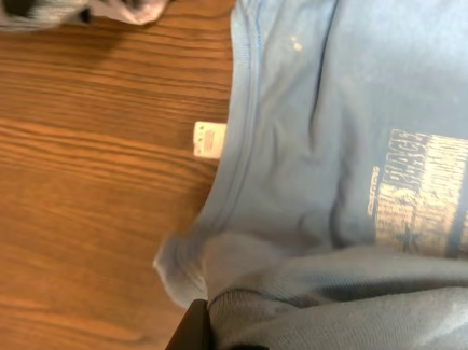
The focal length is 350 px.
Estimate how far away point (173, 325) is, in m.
0.293
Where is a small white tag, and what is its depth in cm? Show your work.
Position in the image: (210, 130)
Opposite edges: (206, 157), (211, 123)
Span in pixels = sqrt((211 - 206)^2 + (157 - 123)^2) = 34 px
Real span ≈ 2.6 cm
Depth = focal length * real span / span in pixels = 350 * 2.6 / 34 = 26.8 cm
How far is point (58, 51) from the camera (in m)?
0.280
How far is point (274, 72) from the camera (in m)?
0.245
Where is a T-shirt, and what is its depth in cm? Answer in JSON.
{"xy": [393, 155], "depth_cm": 23.9}
